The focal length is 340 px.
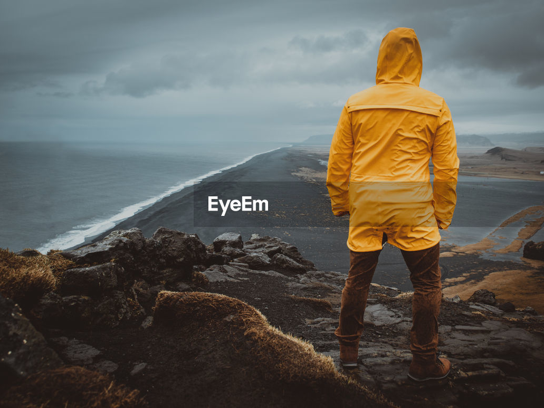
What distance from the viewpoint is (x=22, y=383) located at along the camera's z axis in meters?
2.20

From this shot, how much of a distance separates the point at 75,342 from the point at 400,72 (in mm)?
3705

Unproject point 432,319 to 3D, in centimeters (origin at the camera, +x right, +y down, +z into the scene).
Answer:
(132, 95, 273)

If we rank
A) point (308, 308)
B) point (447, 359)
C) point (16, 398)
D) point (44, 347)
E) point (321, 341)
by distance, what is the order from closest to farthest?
point (16, 398) → point (44, 347) → point (447, 359) → point (321, 341) → point (308, 308)

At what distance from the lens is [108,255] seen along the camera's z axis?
496 centimetres

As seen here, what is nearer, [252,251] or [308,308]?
[308,308]

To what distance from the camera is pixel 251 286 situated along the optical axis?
654cm

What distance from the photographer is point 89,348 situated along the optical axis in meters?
3.13

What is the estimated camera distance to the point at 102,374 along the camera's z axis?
8.75ft

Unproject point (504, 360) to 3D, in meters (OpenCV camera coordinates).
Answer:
(2.35, 1.57, 3.29)

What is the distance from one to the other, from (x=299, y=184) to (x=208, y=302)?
37838 mm

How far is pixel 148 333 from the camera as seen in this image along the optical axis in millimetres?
3603

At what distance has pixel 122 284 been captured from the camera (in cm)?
442

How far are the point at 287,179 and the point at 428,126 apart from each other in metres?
43.5

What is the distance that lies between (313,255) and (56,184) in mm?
52169

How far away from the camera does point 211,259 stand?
8.13 metres

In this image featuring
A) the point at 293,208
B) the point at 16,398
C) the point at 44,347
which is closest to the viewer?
the point at 16,398

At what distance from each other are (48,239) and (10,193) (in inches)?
1155

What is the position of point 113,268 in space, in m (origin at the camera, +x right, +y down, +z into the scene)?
(-1.93, 0.79, 4.31)

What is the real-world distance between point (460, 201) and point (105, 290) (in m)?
34.5

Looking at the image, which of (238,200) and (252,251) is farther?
(238,200)

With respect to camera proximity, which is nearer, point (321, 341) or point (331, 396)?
point (331, 396)

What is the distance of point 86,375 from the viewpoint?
2.43m
